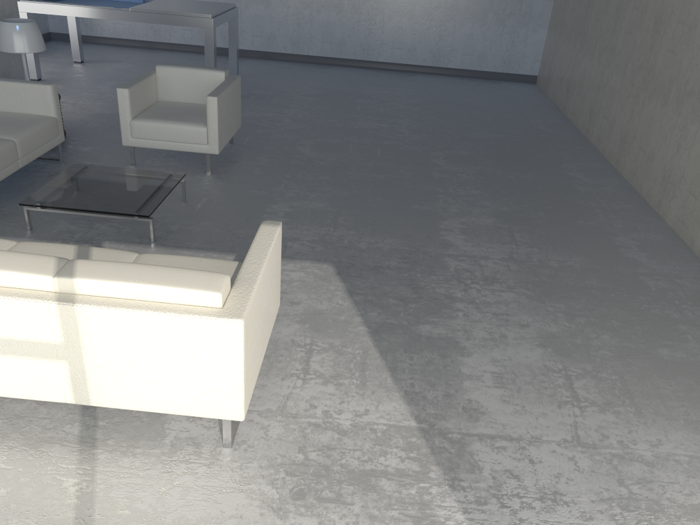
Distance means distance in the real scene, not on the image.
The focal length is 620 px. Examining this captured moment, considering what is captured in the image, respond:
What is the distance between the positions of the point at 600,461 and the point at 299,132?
14.1ft

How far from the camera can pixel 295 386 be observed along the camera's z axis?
104 inches

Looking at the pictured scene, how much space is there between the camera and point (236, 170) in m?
4.88

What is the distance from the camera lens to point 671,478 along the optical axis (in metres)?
2.35

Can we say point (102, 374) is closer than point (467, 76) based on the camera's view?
Yes

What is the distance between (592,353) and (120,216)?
8.90 ft

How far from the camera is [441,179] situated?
5.05 meters

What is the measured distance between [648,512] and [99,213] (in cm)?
316

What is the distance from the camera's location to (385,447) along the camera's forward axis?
7.80 feet

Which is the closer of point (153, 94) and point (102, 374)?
point (102, 374)

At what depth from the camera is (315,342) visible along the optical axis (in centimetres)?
294

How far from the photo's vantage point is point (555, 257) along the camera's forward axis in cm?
394

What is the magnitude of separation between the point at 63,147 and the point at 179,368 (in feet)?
12.0

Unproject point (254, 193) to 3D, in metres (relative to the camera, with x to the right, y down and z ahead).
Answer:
(-0.70, -0.51, 4.50)

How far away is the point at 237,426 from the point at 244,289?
1.91 feet

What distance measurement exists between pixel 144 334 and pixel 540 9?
8.02 m

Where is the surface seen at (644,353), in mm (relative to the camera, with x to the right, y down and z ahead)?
(1464, 452, 3071)

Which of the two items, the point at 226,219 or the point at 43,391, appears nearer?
the point at 43,391

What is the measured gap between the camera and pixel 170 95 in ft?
16.8

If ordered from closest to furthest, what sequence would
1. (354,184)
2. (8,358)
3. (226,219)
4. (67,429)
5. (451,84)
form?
1. (8,358)
2. (67,429)
3. (226,219)
4. (354,184)
5. (451,84)

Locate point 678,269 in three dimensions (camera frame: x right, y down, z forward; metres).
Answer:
(2.08, 0.05, 3.92)

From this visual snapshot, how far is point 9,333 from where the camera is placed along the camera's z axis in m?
2.10

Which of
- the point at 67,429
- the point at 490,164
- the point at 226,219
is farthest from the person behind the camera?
the point at 490,164
